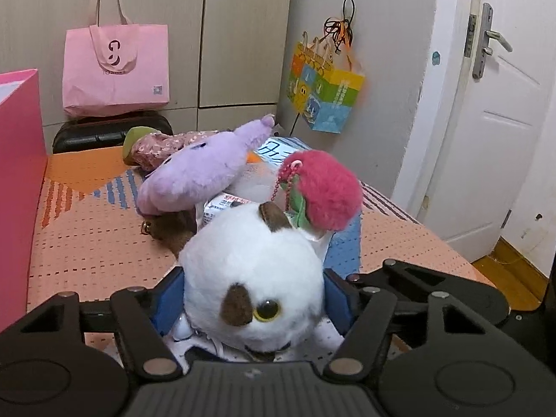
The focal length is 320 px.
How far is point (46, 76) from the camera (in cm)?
78.6
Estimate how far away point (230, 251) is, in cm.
13.4
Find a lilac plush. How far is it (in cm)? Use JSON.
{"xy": [203, 169], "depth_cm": 19.8}
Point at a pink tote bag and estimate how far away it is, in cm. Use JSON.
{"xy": [115, 67], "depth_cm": 79.3}
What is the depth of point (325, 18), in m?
0.939
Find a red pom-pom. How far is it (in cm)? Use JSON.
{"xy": [330, 190], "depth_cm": 18.0}
